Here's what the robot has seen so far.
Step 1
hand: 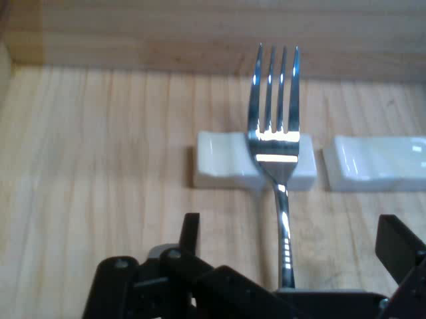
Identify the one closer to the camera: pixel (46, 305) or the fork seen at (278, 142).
Pixel (46, 305)
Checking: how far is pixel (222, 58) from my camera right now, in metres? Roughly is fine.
0.28 m
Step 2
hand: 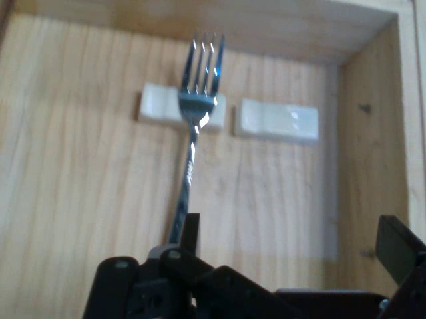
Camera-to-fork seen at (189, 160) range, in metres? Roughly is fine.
0.34 m
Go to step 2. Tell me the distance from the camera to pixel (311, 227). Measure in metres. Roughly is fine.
0.36 m
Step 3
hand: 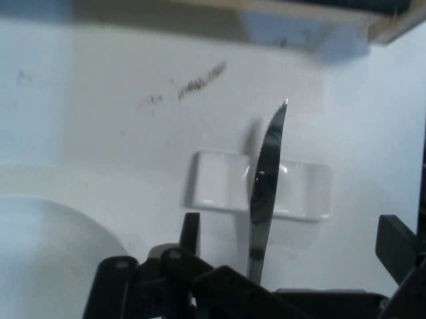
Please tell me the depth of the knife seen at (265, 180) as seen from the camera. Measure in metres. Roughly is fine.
0.27 m
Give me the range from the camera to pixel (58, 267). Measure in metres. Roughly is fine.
0.27 m
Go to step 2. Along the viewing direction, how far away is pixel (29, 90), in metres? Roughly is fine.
0.35 m
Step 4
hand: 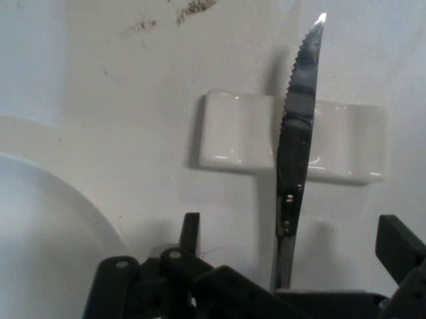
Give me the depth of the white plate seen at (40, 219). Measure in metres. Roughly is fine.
0.20 m
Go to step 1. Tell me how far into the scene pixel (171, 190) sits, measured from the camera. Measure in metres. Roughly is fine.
0.25 m
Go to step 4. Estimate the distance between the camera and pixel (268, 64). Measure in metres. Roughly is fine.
0.23 m
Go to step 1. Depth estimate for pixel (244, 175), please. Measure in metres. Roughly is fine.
0.24 m
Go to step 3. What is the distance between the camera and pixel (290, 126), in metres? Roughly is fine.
0.30 m
